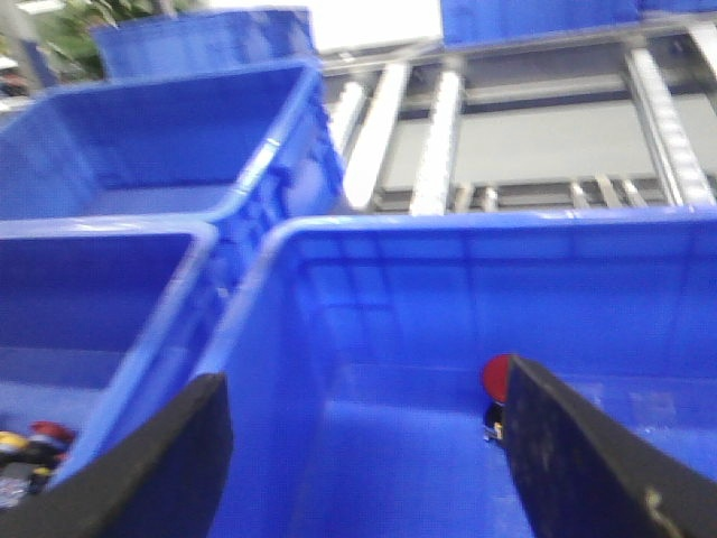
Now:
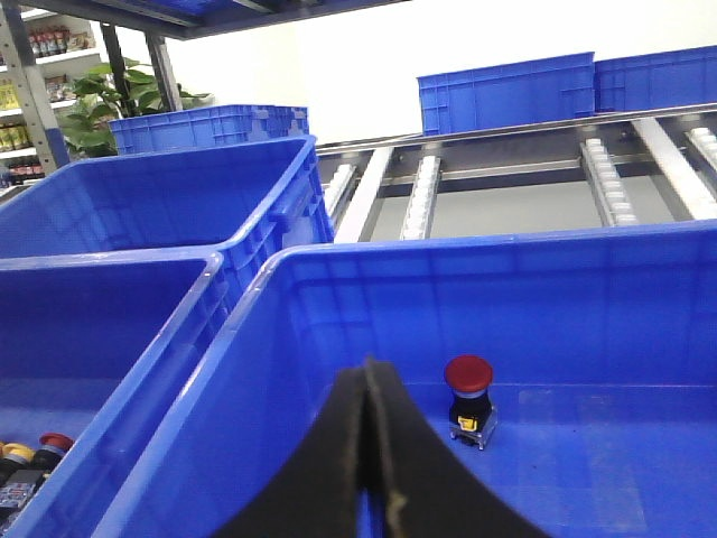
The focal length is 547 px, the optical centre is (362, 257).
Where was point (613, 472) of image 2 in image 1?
hidden
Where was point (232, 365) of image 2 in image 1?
[231, 385]
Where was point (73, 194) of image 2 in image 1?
[51, 131]
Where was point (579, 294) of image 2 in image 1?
[648, 283]
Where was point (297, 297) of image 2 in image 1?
[305, 277]
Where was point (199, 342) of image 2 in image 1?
[194, 341]
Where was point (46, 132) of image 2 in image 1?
[24, 45]
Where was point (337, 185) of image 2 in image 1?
[346, 110]
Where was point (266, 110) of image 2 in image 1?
[266, 16]
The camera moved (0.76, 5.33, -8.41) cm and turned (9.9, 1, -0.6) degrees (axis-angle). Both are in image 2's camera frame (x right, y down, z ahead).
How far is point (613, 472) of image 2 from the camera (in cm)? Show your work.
Same point in image 1: hidden, so can't triangulate
Depth ≈ 42.3 cm
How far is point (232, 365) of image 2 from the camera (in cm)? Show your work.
Same point in image 1: (231, 385)
Lens distortion: small
With the camera's turn undone = (231, 385) rotated by (-9.9, -1, 0.6) degrees = (211, 489)
Disparity in y = 489 − 365 = 124 px
Pixels from centre = 489 − 257 = 232 px
Depth = (focal length × move down − pixels from centre × move ahead) / disparity = (547 × 5.33 − 232 × (-8.41)) / 124 = (2915.51 − (-1951.12)) / 124 = 4866.63 / 124 = 39.2 cm
